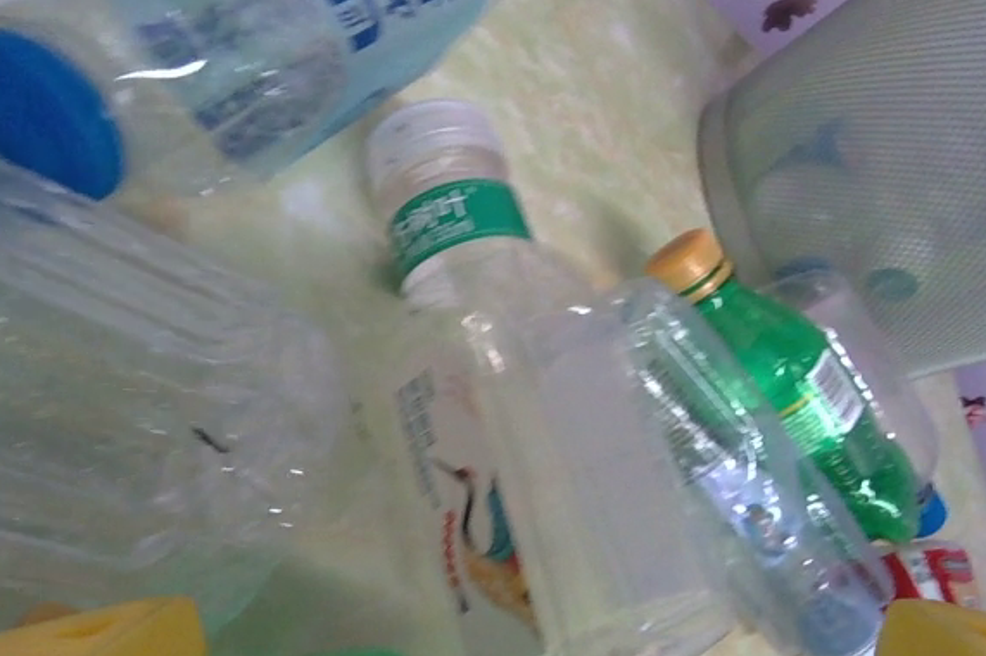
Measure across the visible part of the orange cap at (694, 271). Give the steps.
Physical size ~ 2.4 cm
Endpoints: (672, 242), (709, 292)
Size in the image = sqrt((709 - 672)**2 + (292 - 242)**2) = 62 px
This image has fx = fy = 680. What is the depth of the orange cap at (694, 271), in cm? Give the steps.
Distance from the camera = focal length * physical size / size in the image = 680 * 2.4 / 62 = 26.3 cm
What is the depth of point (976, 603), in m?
0.303
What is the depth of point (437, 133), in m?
0.189
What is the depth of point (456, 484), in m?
0.160
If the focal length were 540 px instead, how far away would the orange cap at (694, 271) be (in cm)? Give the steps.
Distance from the camera = focal length * physical size / size in the image = 540 * 2.4 / 62 = 20.9 cm
